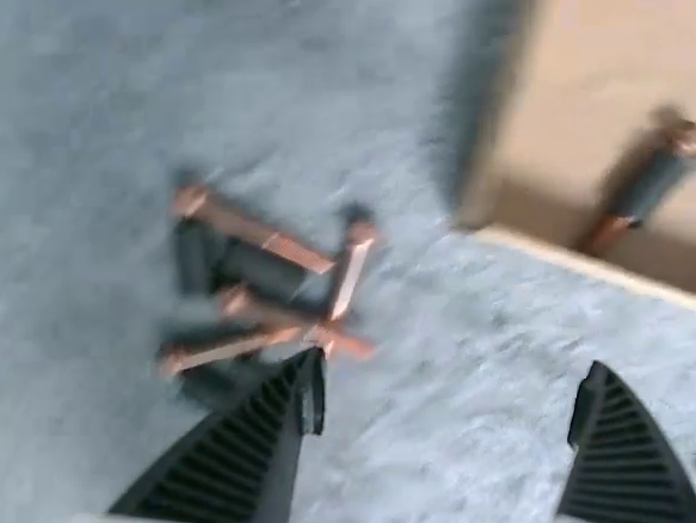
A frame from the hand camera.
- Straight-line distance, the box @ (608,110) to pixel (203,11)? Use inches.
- My estimate is 7.3 in.
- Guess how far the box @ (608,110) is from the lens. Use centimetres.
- About 24.1 cm from the camera.
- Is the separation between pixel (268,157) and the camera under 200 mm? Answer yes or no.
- no
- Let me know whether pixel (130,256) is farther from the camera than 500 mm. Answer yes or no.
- no
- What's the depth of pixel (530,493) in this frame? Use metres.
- Depth: 0.264 m.
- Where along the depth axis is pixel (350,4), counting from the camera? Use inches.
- That's 9.4 in.
